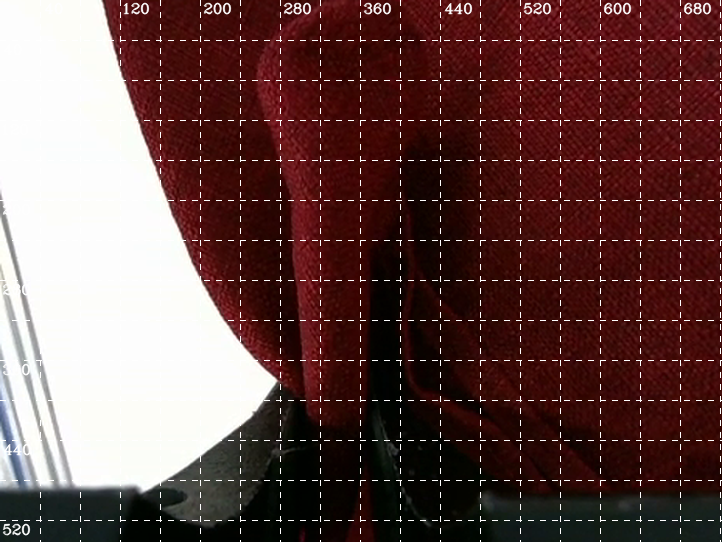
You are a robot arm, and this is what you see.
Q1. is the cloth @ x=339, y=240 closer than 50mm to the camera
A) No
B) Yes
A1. A

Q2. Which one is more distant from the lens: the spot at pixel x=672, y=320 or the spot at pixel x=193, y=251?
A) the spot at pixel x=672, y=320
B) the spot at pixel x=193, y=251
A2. B

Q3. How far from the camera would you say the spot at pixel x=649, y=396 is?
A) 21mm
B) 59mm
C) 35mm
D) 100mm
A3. D

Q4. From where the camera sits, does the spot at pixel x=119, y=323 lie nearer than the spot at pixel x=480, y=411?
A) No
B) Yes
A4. A

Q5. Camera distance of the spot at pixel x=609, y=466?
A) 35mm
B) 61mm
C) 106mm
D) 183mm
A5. C

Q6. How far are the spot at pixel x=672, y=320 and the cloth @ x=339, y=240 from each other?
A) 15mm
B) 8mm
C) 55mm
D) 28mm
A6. C

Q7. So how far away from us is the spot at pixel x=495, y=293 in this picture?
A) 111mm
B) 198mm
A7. A

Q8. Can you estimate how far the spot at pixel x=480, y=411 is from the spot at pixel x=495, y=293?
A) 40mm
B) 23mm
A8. B

